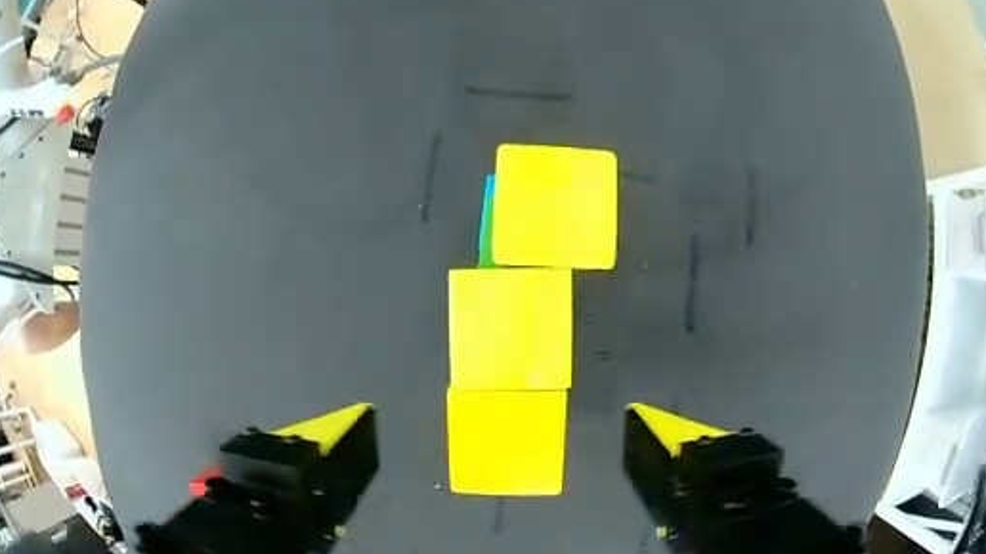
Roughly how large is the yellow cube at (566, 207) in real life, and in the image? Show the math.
Real span ≈ 3.0 cm
Opposite edges: (493, 203), (617, 210)
Span in the image = √((617 - 493)² + (210 - 203)²) = 124 px
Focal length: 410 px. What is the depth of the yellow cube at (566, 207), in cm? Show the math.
Distance = focal length · real span / span in the image = 410 · 3.0 / 124 = 9.9 cm
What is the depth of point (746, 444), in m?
0.067
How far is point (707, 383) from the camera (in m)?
0.180
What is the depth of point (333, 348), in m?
0.187
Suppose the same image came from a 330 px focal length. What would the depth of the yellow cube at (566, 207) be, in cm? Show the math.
Distance = focal length · real span / span in the image = 330 · 3.0 / 124 = 8.0 cm
